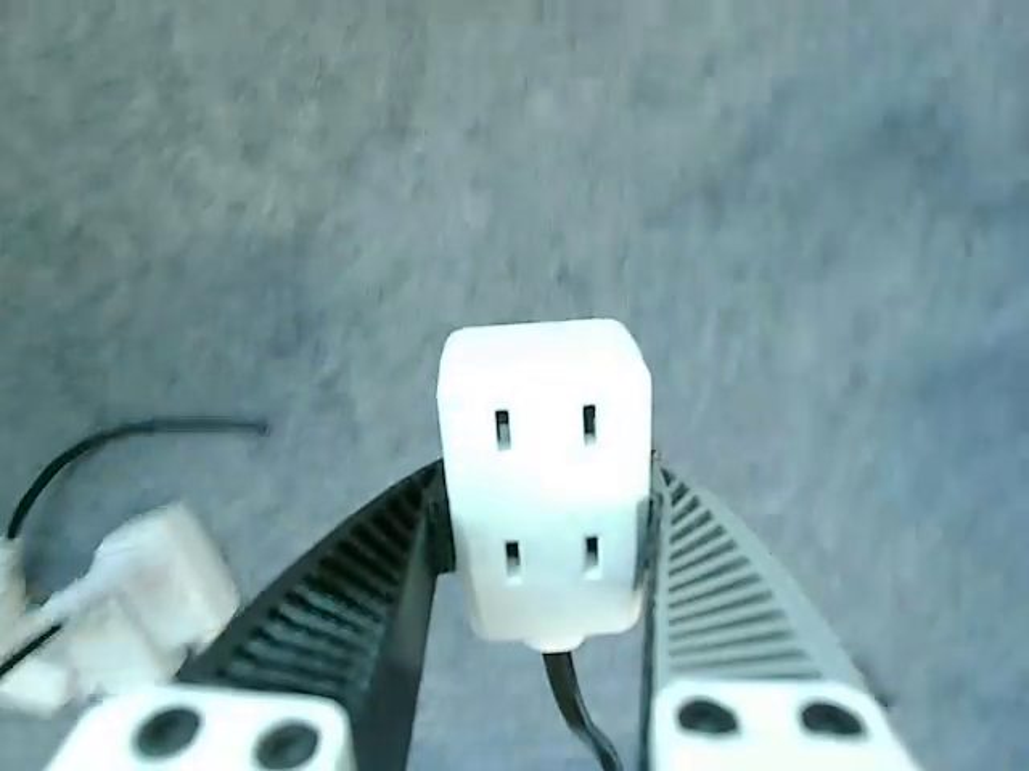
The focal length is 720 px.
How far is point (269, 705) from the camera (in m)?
0.076
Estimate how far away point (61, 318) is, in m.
0.256
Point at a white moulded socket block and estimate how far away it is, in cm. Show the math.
Pixel: (544, 468)
Endpoints: (447, 485), (648, 485)
Size in pixels = 648 - 447 = 201 px
Physical size ≈ 3.2 cm
Depth = focal length · physical size / size in pixels = 720 · 3.2 / 201 = 11.5 cm
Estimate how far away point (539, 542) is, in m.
0.122
